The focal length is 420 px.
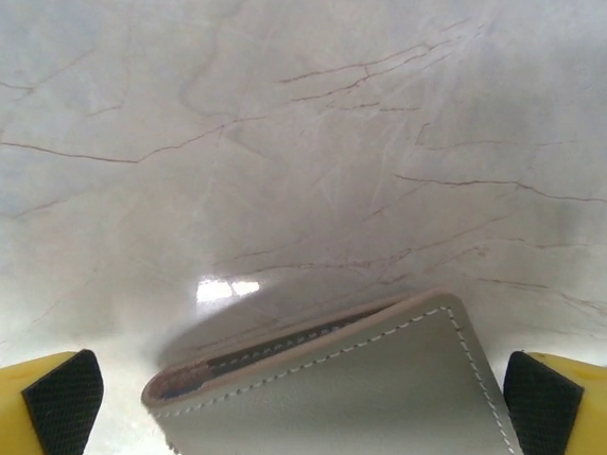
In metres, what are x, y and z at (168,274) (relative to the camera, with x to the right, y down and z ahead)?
(-0.033, 0.011, 0.100)

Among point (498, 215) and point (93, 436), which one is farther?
point (93, 436)

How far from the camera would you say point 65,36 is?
3.23 inches

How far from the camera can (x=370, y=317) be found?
0.09 meters

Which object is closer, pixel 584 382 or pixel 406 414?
pixel 584 382

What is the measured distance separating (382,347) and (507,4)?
0.242 feet

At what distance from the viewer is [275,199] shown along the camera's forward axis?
94 millimetres

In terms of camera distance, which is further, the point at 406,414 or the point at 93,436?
the point at 93,436

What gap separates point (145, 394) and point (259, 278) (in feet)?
0.13

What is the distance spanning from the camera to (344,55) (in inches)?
3.28

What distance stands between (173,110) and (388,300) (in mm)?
66

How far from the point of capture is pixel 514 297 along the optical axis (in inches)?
4.03

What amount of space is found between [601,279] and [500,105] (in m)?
0.05

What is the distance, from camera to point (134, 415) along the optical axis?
116mm

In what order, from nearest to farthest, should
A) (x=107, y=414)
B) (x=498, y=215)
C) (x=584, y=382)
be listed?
(x=584, y=382) → (x=498, y=215) → (x=107, y=414)

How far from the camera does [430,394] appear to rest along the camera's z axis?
0.312ft

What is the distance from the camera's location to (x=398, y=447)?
9.9cm

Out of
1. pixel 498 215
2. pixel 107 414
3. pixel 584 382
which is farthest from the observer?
pixel 107 414

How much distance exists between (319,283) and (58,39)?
77 millimetres

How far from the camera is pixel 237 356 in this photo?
104 mm

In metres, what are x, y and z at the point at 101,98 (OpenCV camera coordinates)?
(-0.043, -0.027, 0.086)

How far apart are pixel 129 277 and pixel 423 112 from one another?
0.08m

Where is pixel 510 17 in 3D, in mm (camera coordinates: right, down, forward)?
(41, -41, 81)
